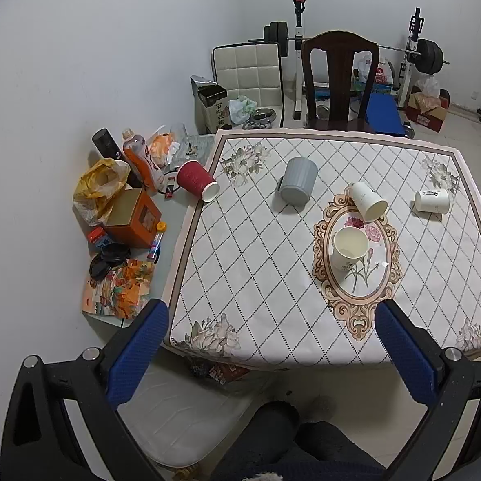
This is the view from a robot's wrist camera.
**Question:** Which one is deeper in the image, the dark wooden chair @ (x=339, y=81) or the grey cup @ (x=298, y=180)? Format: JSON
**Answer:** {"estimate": "dark wooden chair"}

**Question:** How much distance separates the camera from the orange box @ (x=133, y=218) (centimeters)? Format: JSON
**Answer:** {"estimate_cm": 53.5}

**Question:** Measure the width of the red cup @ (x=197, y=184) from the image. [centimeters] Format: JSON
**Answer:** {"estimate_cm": 7.6}

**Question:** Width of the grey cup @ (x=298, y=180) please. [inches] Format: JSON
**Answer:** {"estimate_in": 3.2}

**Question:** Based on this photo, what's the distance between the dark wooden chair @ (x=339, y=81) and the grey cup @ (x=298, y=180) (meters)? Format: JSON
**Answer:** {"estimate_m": 0.932}

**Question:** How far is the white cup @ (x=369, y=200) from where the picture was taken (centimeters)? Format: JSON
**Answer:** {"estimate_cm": 55.8}

